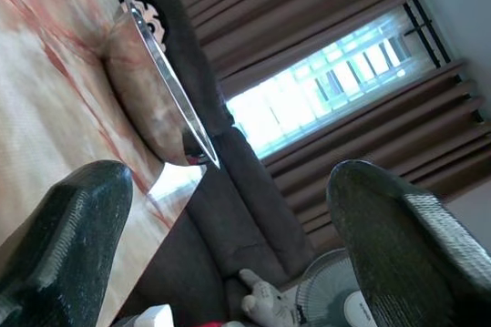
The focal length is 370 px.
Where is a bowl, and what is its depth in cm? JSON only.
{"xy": [149, 92], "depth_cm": 30.4}
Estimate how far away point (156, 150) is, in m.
0.342
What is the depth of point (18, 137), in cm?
13.9
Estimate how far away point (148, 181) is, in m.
0.294
